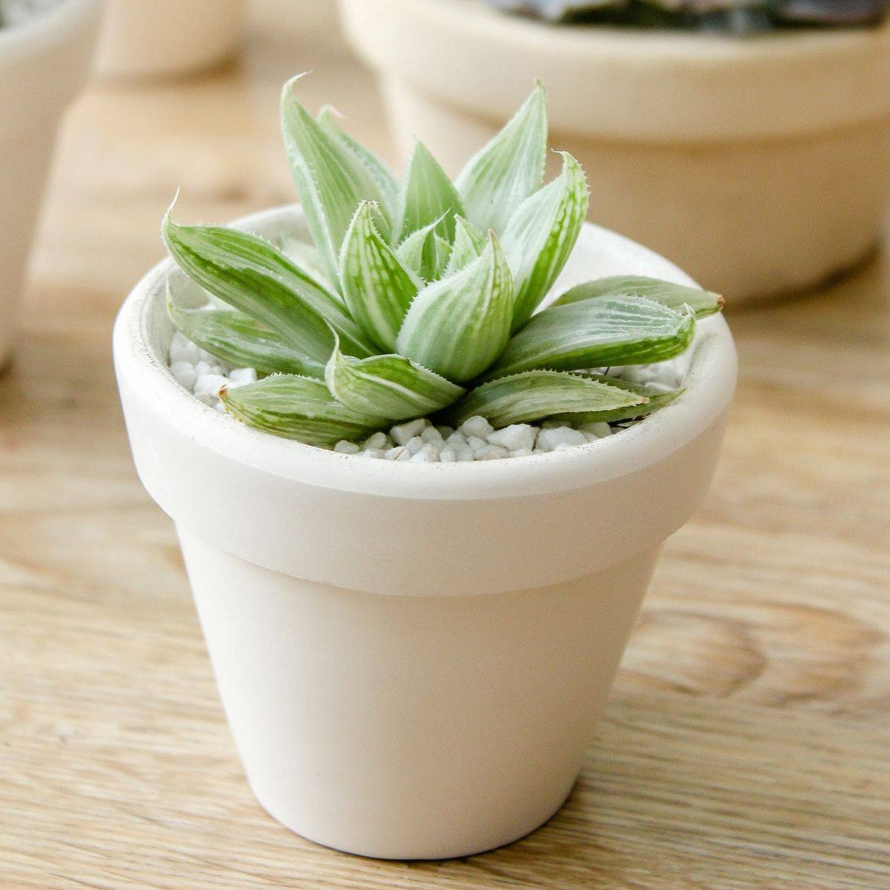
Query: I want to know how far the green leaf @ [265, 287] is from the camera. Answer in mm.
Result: It's 274 millimeters away.
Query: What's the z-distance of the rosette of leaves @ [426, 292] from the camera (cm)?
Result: Estimated at 26.4 centimeters.
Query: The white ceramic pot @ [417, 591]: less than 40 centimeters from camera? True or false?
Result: true
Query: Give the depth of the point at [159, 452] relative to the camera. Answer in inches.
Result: The camera is 10.7 inches from the point at [159, 452].
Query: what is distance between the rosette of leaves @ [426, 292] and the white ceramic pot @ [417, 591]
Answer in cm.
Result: roughly 3.7 centimeters
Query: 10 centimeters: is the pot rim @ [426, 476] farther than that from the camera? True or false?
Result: true
